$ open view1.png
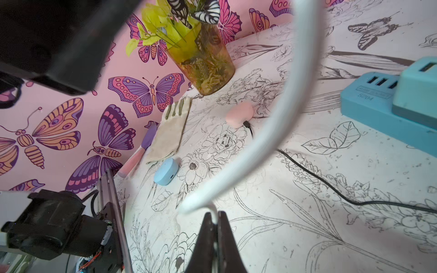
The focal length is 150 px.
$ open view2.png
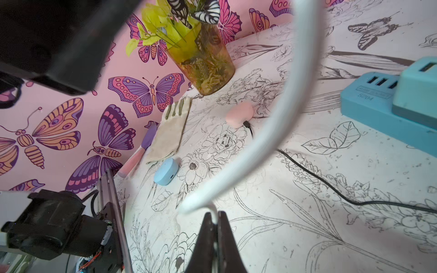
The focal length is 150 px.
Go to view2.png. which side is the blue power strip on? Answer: right
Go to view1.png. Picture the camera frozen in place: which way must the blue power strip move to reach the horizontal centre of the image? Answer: left
